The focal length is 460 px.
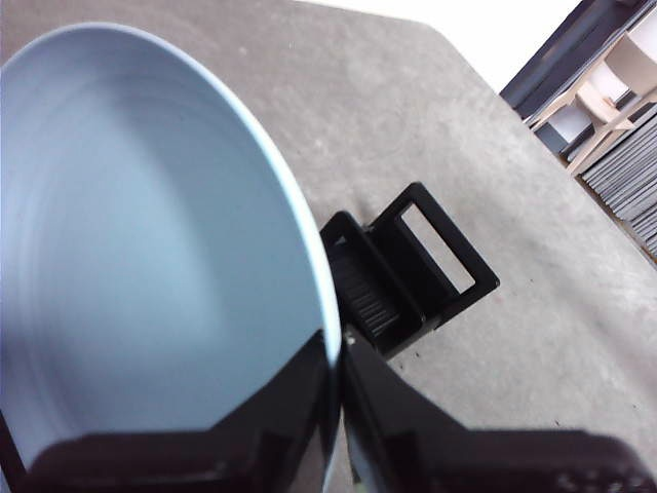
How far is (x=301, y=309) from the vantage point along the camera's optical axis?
139 mm

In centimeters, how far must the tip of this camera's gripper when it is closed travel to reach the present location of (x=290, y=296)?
2.1

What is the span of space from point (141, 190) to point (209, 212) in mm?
34

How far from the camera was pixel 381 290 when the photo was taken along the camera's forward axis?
356mm

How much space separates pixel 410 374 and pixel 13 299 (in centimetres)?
29.6

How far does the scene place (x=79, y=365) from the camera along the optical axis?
0.625 ft

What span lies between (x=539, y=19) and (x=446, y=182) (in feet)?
3.358

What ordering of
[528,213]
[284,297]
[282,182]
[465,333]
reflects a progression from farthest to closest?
[528,213] → [465,333] → [284,297] → [282,182]

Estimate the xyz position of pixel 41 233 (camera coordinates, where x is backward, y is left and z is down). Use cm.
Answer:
(-19.5, 12.3, -0.6)

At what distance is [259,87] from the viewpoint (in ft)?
1.772

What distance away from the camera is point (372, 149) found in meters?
0.586

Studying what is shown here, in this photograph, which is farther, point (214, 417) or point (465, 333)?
point (465, 333)

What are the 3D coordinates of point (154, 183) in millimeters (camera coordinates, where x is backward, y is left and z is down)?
(-170, 66, -23)

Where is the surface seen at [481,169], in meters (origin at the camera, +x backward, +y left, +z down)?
(-0.710, -0.221, -0.118)

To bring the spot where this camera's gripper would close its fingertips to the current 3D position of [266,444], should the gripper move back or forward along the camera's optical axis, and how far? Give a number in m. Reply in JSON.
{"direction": "back", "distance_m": 0.073}

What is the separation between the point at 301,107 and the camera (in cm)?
56.1

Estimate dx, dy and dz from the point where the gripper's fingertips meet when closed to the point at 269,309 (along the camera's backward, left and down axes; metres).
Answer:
(-0.015, 0.021, -0.007)

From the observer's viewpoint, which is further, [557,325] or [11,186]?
[557,325]

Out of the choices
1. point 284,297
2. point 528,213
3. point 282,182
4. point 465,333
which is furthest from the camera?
point 528,213

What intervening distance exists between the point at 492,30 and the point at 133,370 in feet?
4.295

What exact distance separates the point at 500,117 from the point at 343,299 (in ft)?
2.317

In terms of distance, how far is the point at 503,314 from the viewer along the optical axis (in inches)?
20.52

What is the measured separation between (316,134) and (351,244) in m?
0.225

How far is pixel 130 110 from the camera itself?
16.8cm

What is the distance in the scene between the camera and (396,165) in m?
0.593

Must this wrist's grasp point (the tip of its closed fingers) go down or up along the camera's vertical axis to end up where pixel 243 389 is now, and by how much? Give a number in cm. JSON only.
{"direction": "down", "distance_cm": 2.0}

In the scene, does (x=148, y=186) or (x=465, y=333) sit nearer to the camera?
(x=148, y=186)
